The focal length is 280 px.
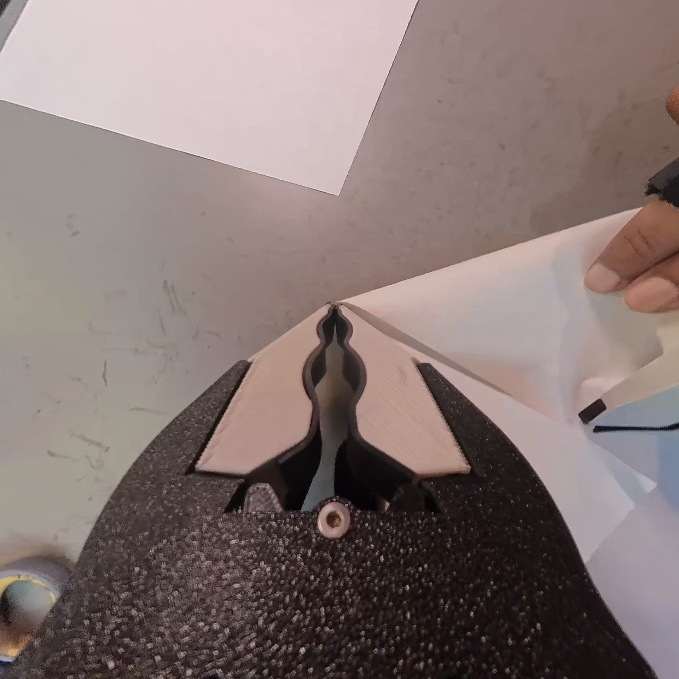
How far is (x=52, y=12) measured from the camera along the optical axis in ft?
0.692

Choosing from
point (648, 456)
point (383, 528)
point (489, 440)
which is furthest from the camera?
point (648, 456)

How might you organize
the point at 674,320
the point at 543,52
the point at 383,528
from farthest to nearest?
1. the point at 543,52
2. the point at 674,320
3. the point at 383,528

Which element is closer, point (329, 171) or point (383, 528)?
point (383, 528)

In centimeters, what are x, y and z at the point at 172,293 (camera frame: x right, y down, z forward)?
(-9.9, -2.7, 16.8)

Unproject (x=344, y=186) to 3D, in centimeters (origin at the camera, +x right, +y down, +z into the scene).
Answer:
(0.3, -8.8, 16.4)

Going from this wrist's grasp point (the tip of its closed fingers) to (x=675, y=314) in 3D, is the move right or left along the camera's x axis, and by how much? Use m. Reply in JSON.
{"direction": "right", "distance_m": 0.120}

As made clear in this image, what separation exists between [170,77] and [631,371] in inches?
12.51

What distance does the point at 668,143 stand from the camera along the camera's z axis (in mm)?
144

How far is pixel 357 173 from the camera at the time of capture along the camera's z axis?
0.165m

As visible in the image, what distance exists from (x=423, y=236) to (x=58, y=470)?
0.242 meters

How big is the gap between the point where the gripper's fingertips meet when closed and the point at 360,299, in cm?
1.4

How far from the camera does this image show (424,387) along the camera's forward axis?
0.287ft

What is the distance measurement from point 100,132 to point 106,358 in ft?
0.503

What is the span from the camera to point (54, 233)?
7.24 inches

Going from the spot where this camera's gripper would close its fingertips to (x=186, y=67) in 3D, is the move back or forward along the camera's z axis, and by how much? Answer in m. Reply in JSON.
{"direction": "forward", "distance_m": 0.037}

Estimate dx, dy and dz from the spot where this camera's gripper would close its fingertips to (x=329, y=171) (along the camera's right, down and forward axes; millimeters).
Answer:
(-6, -84, 14)

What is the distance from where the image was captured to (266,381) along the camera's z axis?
8.9 centimetres

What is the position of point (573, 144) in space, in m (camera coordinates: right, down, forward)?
(0.124, -0.103, 0.151)

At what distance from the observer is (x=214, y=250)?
16.9cm

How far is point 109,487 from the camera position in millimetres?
156

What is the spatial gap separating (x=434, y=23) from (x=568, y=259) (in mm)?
163

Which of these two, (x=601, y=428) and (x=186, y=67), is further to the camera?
(x=186, y=67)

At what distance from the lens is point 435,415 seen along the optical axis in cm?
7.8

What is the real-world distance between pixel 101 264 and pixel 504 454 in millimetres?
229

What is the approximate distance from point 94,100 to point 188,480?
271 mm

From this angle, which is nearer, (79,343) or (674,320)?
(674,320)
